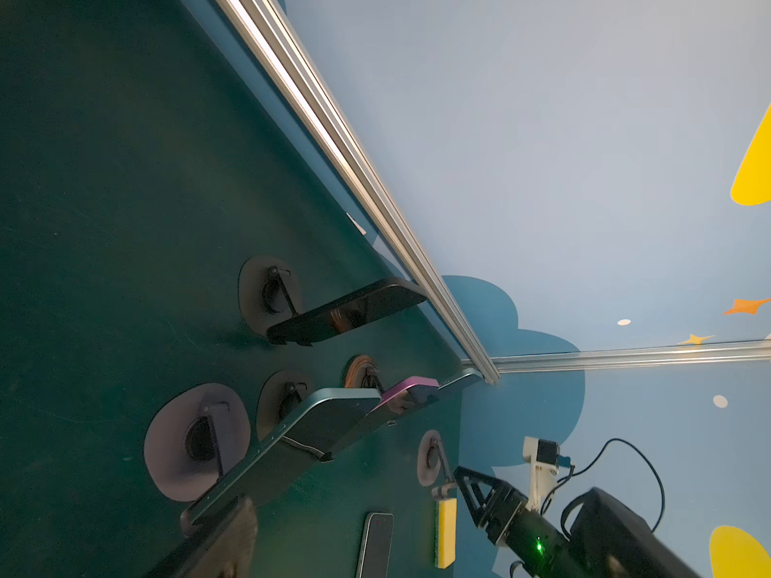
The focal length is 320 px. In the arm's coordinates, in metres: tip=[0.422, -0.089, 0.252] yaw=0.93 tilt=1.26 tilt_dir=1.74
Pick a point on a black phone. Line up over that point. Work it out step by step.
Black phone: pixel (379, 522)
Where the gripper would land: (46, 473)
Gap right in the image ≈ 0.370 m
Gap up in the image ≈ -0.102 m
Image right, in the arm's axes = (cos(yaw), sin(yaw)) = (cos(0.93), sin(0.93)) = (0.598, 0.802)
Image up, in the arm's axes = (-sin(yaw), cos(yaw)) = (-0.802, 0.598)
Move = gap right · image right + gap up · image up = 0.370 · (0.598, 0.802) + (-0.102) · (-0.802, 0.598) = (0.303, 0.236) m
Goal = tip + move = (0.422, -0.089) + (0.303, 0.236) = (0.725, 0.147) m
Distance to move = √(0.303² + 0.236²) = 0.384 m
Lined up before moving (within 0.02 m)? 0.384 ≥ 0.02, so no
